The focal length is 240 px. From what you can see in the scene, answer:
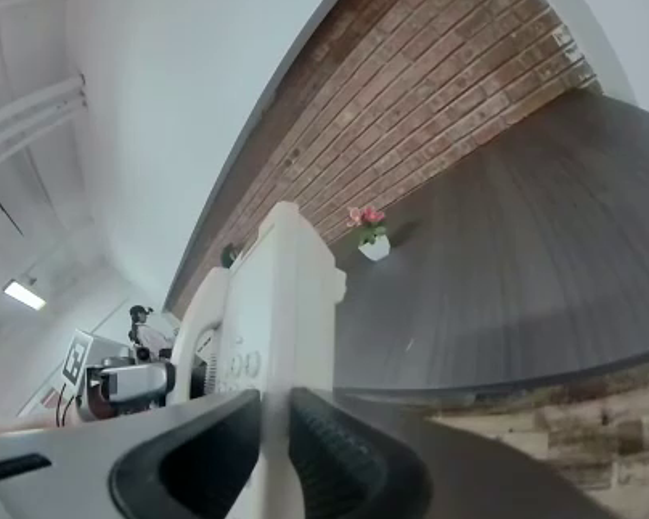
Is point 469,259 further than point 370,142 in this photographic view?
No

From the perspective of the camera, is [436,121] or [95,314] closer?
[436,121]

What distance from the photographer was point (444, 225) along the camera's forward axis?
59.8 centimetres

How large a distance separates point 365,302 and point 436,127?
668 mm

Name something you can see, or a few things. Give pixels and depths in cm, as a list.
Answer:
- telephone [273, 399]: 10.4 cm

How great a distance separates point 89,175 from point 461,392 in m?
3.20

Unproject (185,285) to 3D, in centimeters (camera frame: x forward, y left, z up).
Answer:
(269.3, 173.6, -31.6)

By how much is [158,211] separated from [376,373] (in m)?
1.93

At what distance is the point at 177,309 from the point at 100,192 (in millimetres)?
2389

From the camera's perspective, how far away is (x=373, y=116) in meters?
0.85

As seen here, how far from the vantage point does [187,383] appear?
0.523 feet

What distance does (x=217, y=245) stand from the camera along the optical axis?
1.80m

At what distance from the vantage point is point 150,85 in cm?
88.5

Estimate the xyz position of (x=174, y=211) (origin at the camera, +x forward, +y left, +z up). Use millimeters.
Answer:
(1504, 1061, 364)

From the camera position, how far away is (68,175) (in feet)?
5.49

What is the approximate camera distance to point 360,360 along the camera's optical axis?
1.464 ft

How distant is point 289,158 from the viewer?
1.09 m
